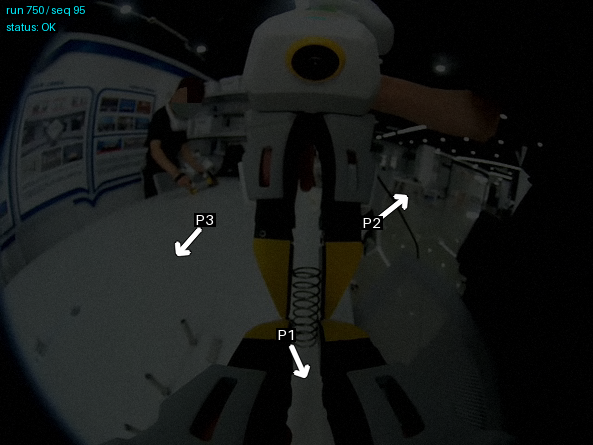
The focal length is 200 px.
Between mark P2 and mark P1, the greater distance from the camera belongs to mark P2.
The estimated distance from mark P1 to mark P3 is 47.4 centimeters.
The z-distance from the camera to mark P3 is 49.9 centimeters.
